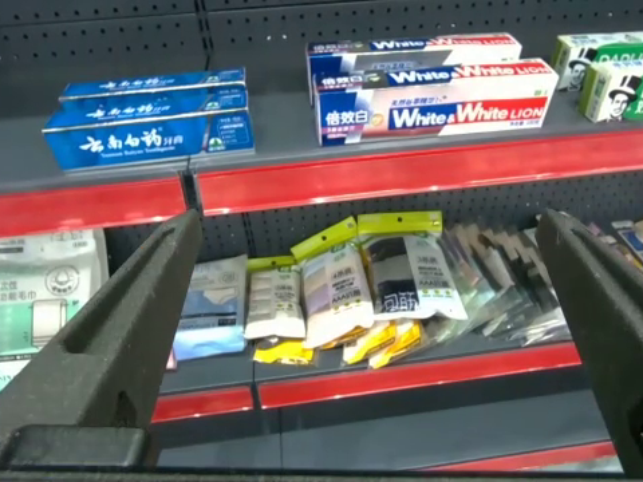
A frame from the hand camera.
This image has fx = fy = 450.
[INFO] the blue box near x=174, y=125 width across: 0.063 m
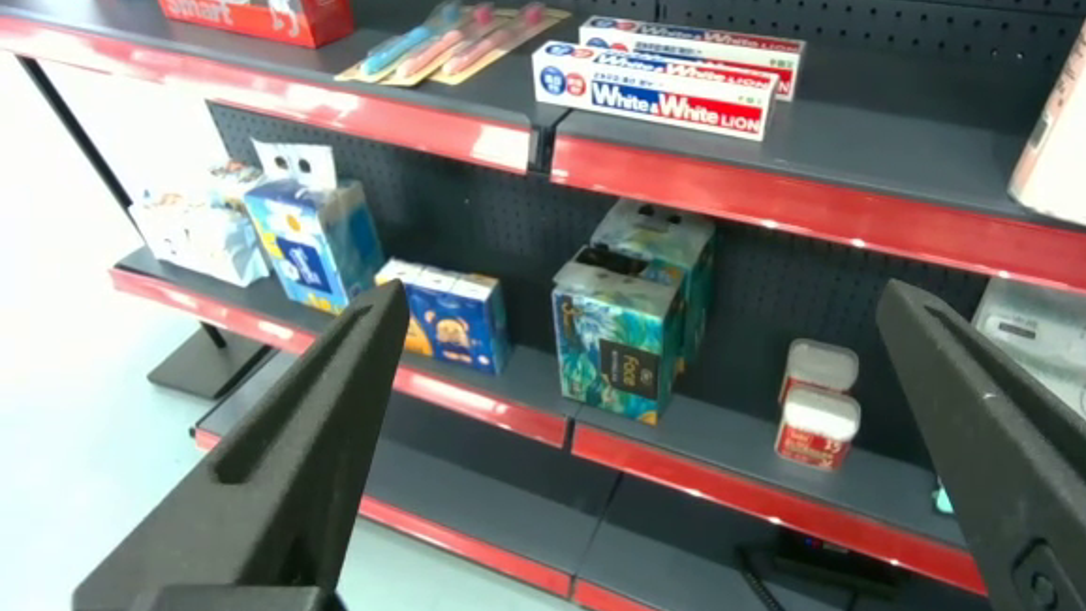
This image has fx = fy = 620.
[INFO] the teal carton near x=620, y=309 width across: 0.146 m
